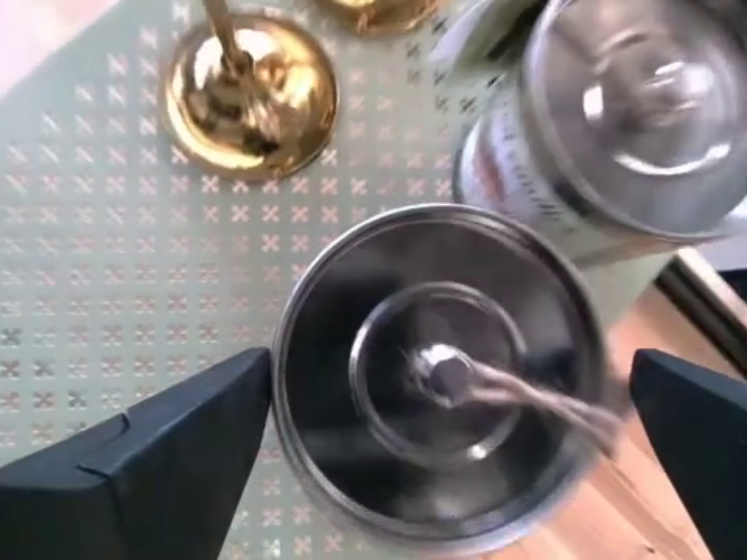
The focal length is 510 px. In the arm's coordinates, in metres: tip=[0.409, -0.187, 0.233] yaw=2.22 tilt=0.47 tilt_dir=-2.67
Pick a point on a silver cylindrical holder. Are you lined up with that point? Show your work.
Silver cylindrical holder: pixel (436, 381)
Spot straight below the gripper: (464, 365)
Offset right in the image ≈ -0.006 m
Offset up in the image ≈ -0.003 m
Image right, in the arm's axes = (cos(yaw), sin(yaw)) = (cos(2.22), sin(2.22)) = (-0.605, 0.797)
Image up, in the arm's axes = (-sin(yaw), cos(yaw)) = (-0.797, -0.605)
Move = offset right × image right + offset up × image up = -0.006 × (-0.605, 0.797) + (-0.003) × (-0.797, -0.605) = (0.006, -0.003) m
Target = tip + move = (0.409, -0.187) + (0.006, -0.003) = (0.415, -0.190) m
Length of the move = √(0.006² + (-0.003)²) = 0.007 m
Lined up (within 0.02 m)? 0.007 < 0.02, so yes
